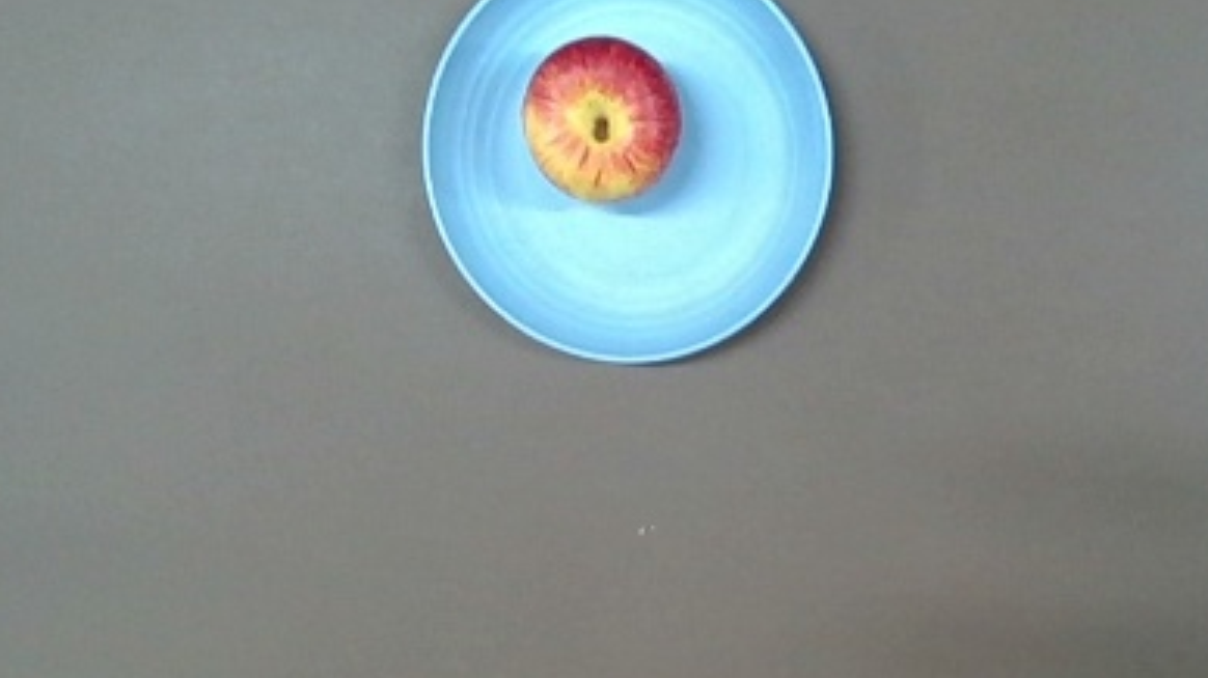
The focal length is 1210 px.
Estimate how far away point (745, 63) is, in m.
0.585
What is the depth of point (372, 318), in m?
0.624
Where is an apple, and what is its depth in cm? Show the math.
Position in the image: (602, 110)
Edges: (602, 38), (602, 200)
Apparent size = 200 - 38 = 162 px
True size: about 7.1 cm
Distance from the camera = focal length * true size / apparent size = 1210 * 7.1 / 162 = 53.0 cm
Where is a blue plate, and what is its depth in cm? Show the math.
Position in the image: (642, 281)
Edges: (480, 2), (775, 297)
Apparent size = sqrt((775 - 480)^2 + (297 - 2)^2) = 417 px
True size: about 20.0 cm
Distance from the camera = focal length * true size / apparent size = 1210 * 20.0 / 417 = 58.0 cm
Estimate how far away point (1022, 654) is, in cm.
64.4
